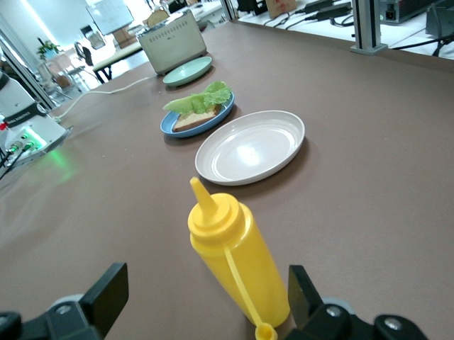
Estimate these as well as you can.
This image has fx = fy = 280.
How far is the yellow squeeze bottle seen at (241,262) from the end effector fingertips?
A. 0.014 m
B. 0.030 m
B
